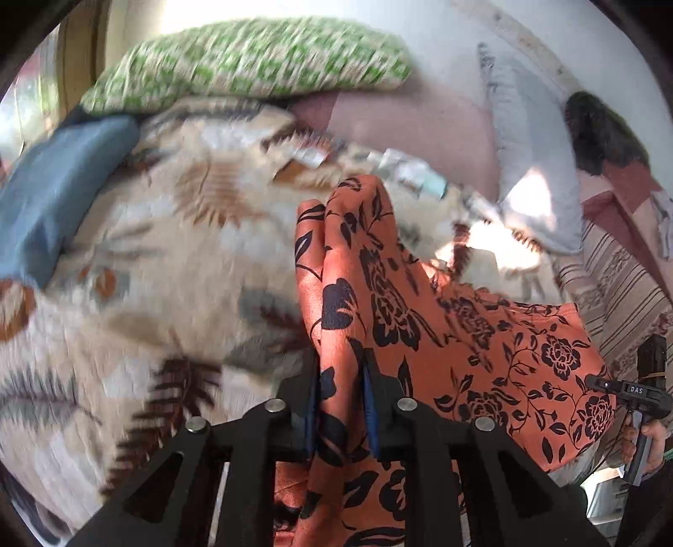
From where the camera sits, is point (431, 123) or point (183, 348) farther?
point (431, 123)

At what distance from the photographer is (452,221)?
45.8 cm

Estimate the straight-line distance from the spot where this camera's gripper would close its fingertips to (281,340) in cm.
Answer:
12.6

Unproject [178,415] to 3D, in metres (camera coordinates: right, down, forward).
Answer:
(-0.132, 0.106, 0.169)

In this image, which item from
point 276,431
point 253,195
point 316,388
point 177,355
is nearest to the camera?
point 276,431

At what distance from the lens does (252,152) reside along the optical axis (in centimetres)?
37.5

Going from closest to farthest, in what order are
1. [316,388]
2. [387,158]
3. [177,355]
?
[316,388] < [177,355] < [387,158]

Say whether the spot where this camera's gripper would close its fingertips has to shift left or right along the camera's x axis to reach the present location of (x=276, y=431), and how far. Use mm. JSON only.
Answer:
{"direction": "left", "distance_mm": 18}

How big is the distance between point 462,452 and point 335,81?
1.764 ft

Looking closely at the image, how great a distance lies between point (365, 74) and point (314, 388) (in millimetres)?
513

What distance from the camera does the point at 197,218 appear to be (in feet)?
0.918

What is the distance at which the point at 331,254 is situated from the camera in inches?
5.16

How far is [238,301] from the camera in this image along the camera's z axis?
0.817 feet

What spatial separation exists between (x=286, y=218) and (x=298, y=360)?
186 mm

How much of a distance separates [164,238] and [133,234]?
0.046 m

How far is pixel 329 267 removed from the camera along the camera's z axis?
0.420 feet

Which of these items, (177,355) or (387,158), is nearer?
(177,355)

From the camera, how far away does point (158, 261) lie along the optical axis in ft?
0.768

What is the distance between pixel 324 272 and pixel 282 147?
372mm

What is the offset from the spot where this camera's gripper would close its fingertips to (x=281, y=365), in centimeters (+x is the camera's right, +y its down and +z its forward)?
(-5.0, 3.7, 10.0)

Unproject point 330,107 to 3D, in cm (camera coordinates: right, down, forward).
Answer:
(-1.1, -38.3, 44.7)

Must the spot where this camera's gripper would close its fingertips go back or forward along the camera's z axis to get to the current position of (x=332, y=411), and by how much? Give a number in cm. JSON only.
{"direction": "back", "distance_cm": 4.1}

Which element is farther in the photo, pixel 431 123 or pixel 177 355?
pixel 431 123

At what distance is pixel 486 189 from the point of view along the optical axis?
20.51 inches

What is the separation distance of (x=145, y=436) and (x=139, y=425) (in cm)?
1.1

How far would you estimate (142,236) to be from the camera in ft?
0.788

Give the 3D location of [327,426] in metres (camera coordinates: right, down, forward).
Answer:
(-0.003, 0.051, 0.086)
